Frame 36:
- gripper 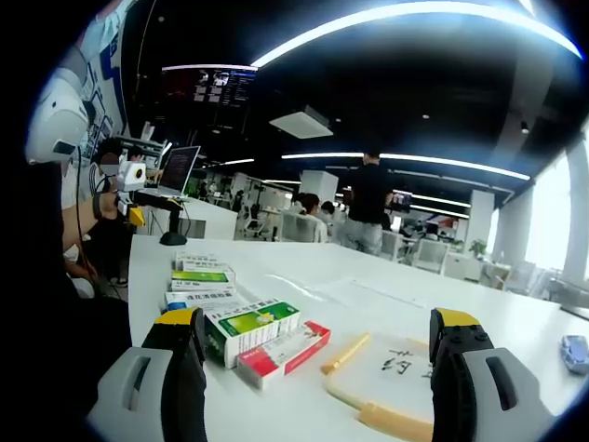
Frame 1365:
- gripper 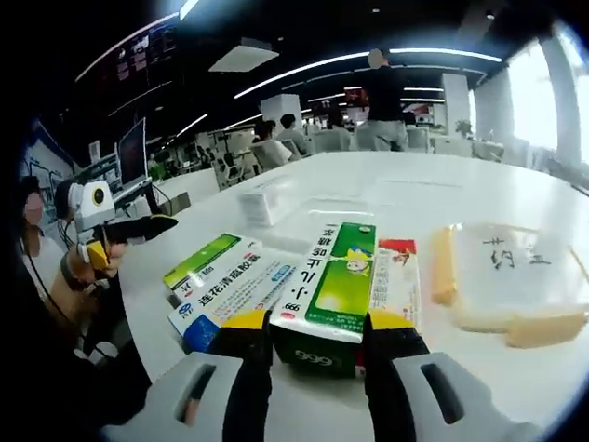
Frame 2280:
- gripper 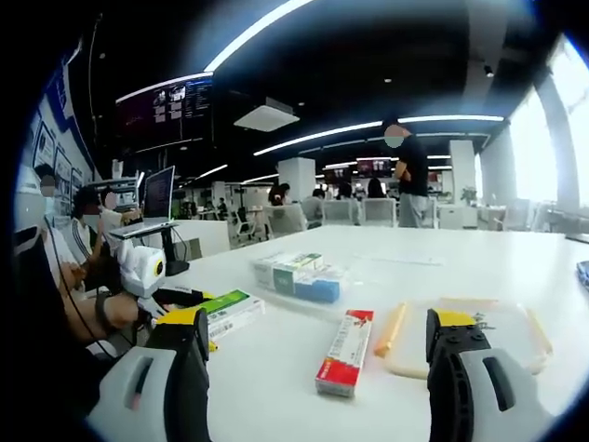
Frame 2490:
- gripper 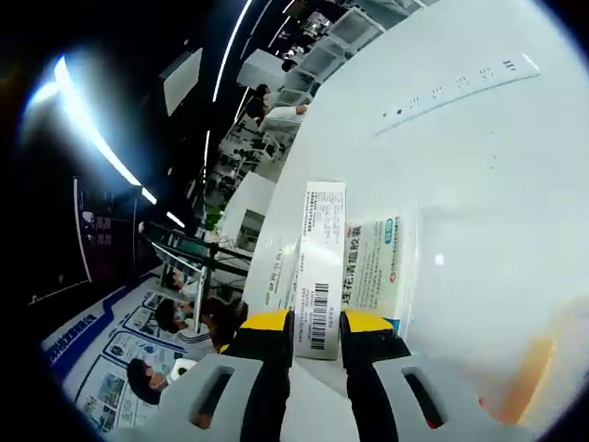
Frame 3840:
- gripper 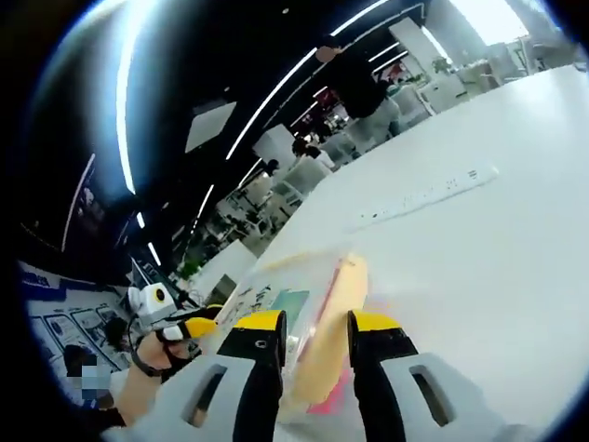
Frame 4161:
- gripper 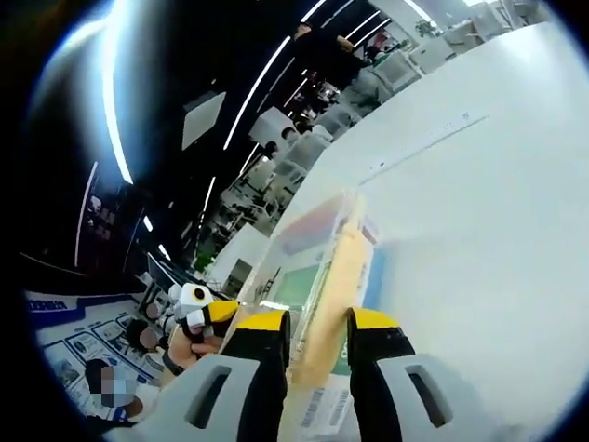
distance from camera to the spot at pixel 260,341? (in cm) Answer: 8
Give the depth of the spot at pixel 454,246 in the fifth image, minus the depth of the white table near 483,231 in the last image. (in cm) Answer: 5
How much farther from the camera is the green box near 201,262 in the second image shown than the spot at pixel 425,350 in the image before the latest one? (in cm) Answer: 11
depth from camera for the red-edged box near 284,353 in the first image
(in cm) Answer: 19
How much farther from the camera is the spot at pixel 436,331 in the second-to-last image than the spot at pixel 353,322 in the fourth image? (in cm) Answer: 3
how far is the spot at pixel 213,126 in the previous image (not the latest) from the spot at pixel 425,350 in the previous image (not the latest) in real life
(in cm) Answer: 378
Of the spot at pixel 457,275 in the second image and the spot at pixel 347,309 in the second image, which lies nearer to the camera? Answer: spot at pixel 347,309 in the second image
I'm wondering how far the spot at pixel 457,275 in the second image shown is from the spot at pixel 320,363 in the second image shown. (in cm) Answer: 14
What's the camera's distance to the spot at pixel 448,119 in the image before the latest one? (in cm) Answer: 43
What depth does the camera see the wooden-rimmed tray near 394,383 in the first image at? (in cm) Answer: 15
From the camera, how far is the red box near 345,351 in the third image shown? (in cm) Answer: 18
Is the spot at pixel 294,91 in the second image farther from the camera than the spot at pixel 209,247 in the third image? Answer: yes
